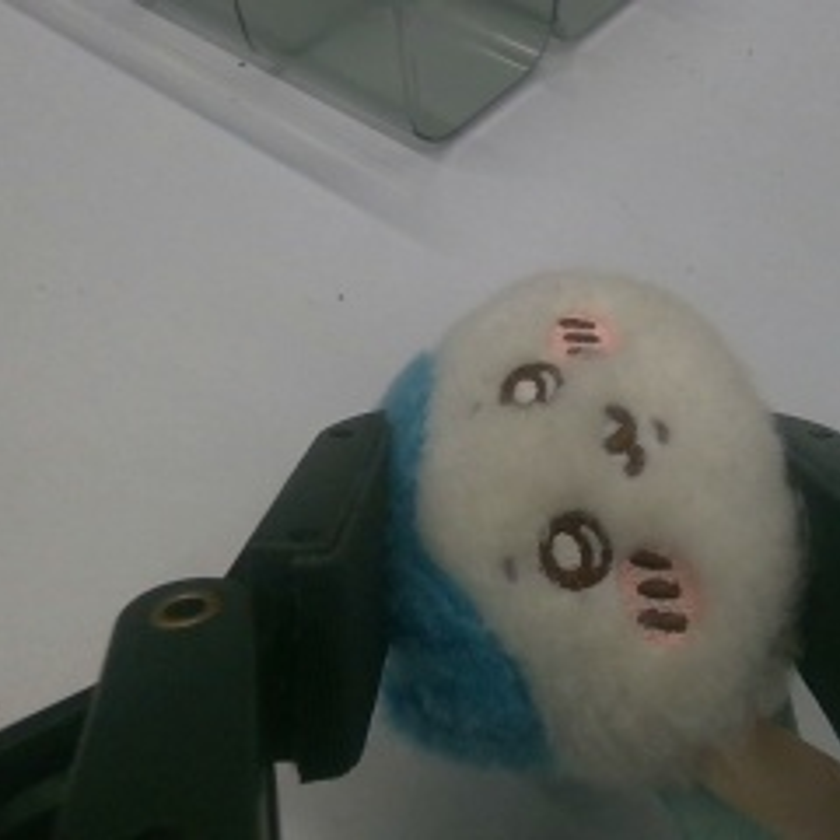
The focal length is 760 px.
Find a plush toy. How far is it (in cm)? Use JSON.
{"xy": [600, 568], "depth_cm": 7.3}
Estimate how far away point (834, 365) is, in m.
0.163
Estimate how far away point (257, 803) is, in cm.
4.5
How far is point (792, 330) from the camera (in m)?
0.168
